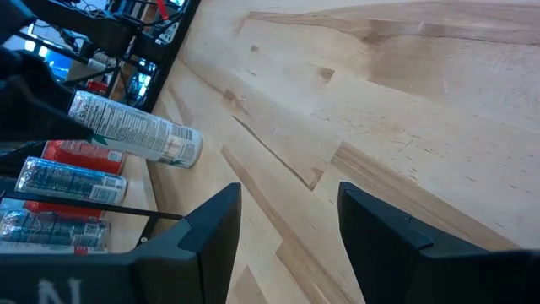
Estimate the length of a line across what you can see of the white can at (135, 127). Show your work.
Real size: about 5.2 cm
Endpoints: (127, 152), (141, 111)
Apparent size = sqrt((141 - 127)^2 + (152 - 111)^2) = 43 px
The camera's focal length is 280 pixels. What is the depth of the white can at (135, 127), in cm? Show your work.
Distance from the camera = focal length * real size / apparent size = 280 * 5.2 / 43 = 33.9 cm
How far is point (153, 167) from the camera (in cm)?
53.6
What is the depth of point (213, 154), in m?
0.354
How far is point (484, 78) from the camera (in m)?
0.139
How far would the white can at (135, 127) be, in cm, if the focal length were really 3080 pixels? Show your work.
Distance from the camera = focal length * real size / apparent size = 3080 * 5.2 / 43 = 372.5 cm
